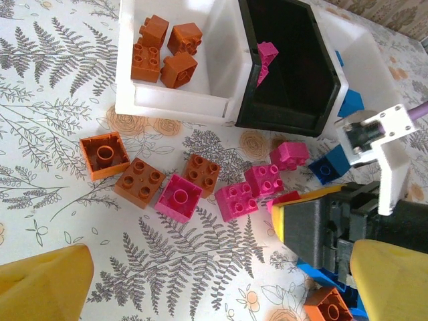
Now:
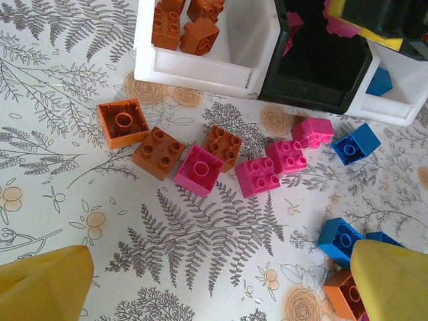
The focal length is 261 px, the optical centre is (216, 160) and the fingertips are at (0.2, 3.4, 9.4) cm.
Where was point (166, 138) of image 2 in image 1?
[146, 169]
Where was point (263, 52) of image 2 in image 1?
[238, 84]
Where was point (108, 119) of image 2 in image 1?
[90, 152]
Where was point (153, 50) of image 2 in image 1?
[133, 86]
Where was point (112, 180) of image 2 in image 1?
[94, 210]
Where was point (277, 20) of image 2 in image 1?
[249, 54]
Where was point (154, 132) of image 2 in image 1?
[134, 163]
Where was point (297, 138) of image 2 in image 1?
[274, 162]
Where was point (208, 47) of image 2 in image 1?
[188, 78]
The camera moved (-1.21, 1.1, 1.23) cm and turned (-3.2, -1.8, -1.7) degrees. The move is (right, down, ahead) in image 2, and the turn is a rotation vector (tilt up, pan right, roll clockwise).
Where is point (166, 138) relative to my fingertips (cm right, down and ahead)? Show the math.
Same point in image 1: (146, 169)
Lens distortion: small
With the camera's turn undone = (146, 169) rotated by (3.2, 1.8, 1.7) degrees = (155, 152)
Parallax in y = 152 - 138 = 14 px
Pixels from centre = 152 - 160 = -8 px
Depth = (focal length * move down - pixels from centre * move ahead) / parallax = (261 * 1.1 - (-8) * 1.23) / 14 = (287.1 - (-9.84)) / 14 = 296.94 / 14 = 21.2 cm
Right of the camera = (x - centre x) * depth / focal length = (166 - 216) * 21.2 / 261 = -4.1 cm
Down from the camera = (y - centre y) * depth / focal length = (138 - 160) * 21.2 / 261 = -1.8 cm
Offset = (right, down, depth) - fingertips = (-4.1, -1.8, 21.2) - (0.2, 3.4, 9.4) = (-4.3, -5.2, 11.8) cm
Is that point where the fingertips would close? no
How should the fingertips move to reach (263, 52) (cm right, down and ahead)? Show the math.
Same point in image 1: (238, 84)
Lens distortion: small
With the camera's turn undone = (238, 84) rotated by (3.2, 1.8, 1.7) degrees = (249, 68)
Parallax in y = 68 - 52 = 16 px
Pixels from centre = 68 - 160 = -92 px
Depth = (focal length * move down - pixels from centre * move ahead) / parallax = (261 * 1.1 - (-92) * 1.23) / 16 = (287.1 - (-113.16)) / 16 = 400.26 / 16 = 25.0 cm
Right of the camera = (x - centre x) * depth / focal length = (263 - 216) * 25.0 / 261 = 4.5 cm
Down from the camera = (y - centre y) * depth / focal length = (52 - 160) * 25.0 / 261 = -10.3 cm
Offset = (right, down, depth) - fingertips = (4.5, -10.3, 25.0) - (0.2, 3.4, 9.4) = (4.3, -13.7, 15.6) cm
Is that point where the fingertips would close? no
